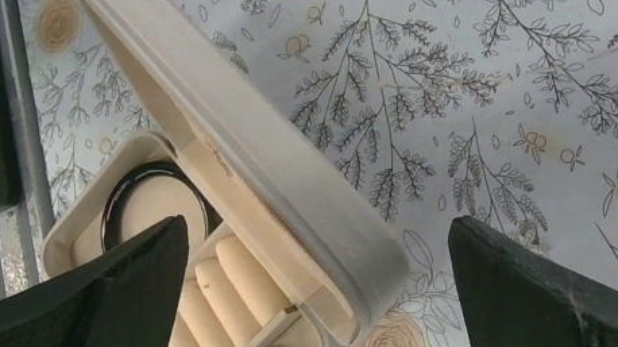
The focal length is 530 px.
If the gripper is at the image centre, which way, right or left, must it move in the image to reach the floral table cover at (495, 19)? Answer: right
Which side, left or right, should the arm veer to deliberately nudge the floral table cover at (495, 19)? Answer: right
